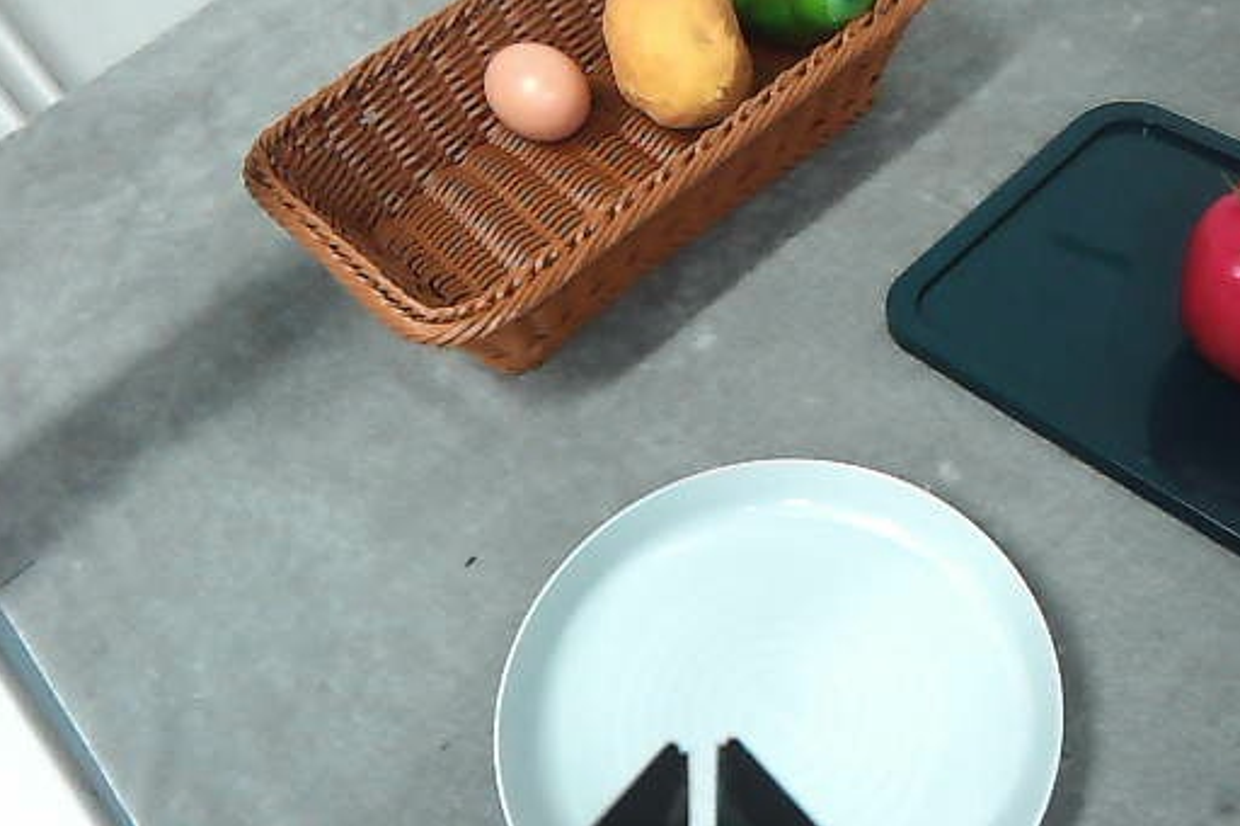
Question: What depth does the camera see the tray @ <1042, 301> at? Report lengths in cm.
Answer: ~44.0 centimetres

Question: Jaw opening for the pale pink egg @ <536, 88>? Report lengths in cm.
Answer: ~5.1 centimetres

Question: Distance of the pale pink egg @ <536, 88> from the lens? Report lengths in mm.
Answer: ~514 millimetres

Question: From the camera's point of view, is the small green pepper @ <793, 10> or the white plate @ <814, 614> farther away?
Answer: The small green pepper

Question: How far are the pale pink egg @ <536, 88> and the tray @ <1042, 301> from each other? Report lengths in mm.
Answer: ~254 millimetres

